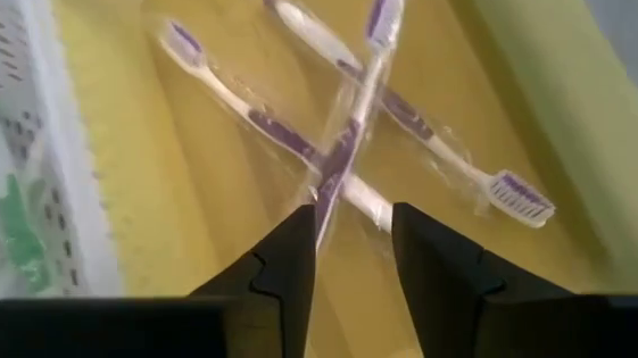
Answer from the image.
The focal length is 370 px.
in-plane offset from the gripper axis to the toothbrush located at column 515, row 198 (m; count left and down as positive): [-0.079, 0.025]
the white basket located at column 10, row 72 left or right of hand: left
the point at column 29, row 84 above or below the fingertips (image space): above
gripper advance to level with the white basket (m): 0.090
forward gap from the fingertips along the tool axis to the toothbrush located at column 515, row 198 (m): 0.059
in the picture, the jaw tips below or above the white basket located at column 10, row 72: below
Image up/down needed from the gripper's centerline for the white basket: up
